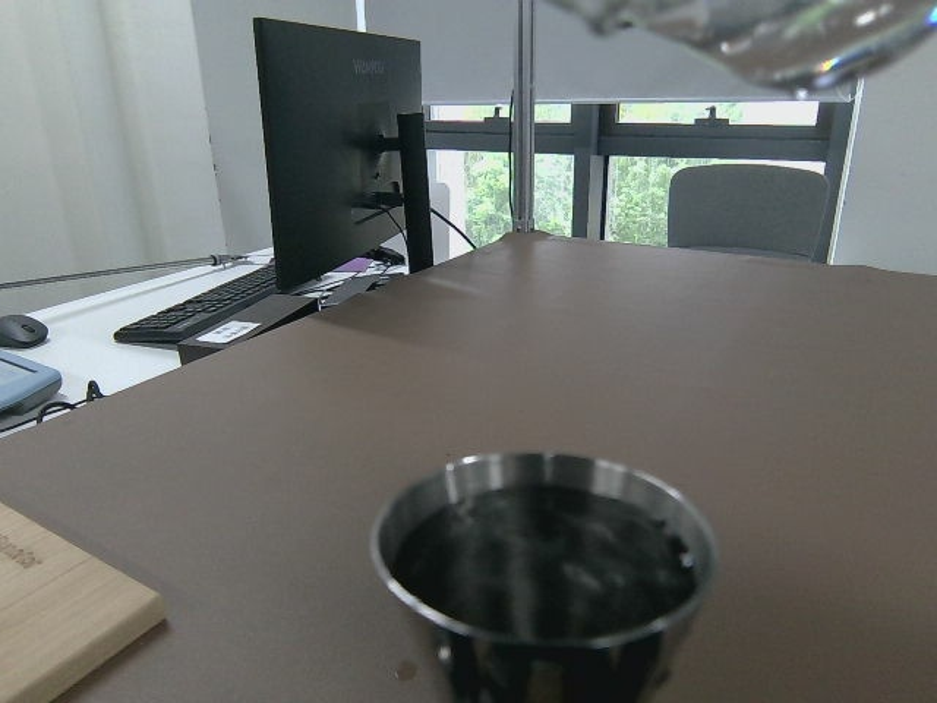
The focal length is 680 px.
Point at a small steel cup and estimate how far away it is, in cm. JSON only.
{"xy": [492, 665], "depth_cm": 8.0}
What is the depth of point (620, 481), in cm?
12.0
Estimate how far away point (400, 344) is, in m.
0.771
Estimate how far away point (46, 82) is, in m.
2.286
